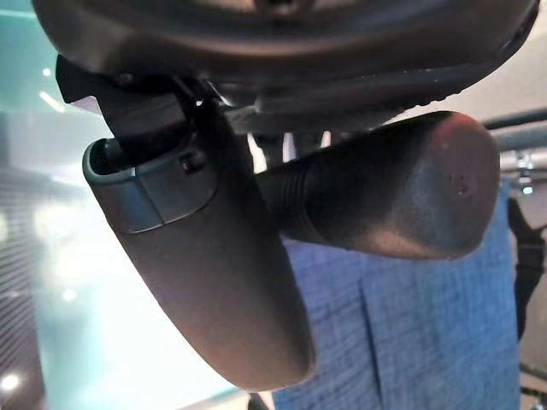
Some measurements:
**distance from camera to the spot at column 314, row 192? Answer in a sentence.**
The distance from the camera to the spot at column 314, row 192 is 9.0 centimeters.

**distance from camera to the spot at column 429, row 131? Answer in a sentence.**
The distance from the camera to the spot at column 429, row 131 is 6.7 centimeters.

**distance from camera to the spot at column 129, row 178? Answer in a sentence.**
The distance from the camera to the spot at column 129, row 178 is 6.0 centimeters.

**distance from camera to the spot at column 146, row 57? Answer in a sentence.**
The distance from the camera to the spot at column 146, row 57 is 4.7 centimeters.

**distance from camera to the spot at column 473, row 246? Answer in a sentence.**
The distance from the camera to the spot at column 473, row 246 is 6.8 centimeters.

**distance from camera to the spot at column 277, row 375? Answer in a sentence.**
The distance from the camera to the spot at column 277, row 375 is 9.0 centimeters.

